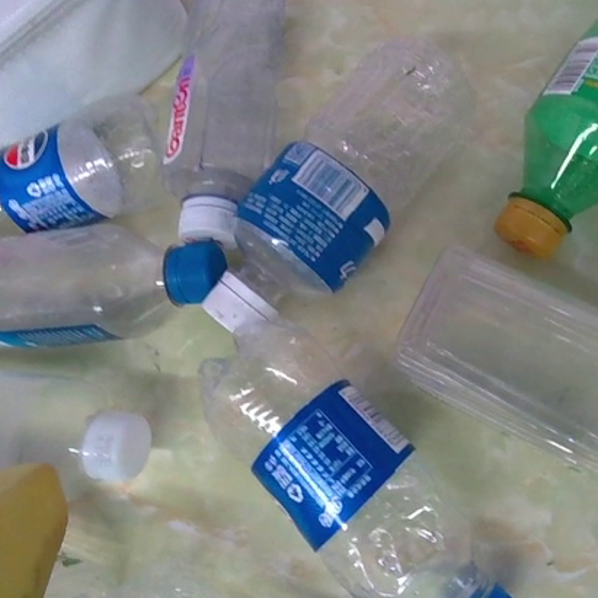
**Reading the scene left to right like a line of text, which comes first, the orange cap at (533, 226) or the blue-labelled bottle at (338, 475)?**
The blue-labelled bottle

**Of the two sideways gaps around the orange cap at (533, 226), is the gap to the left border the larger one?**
Yes

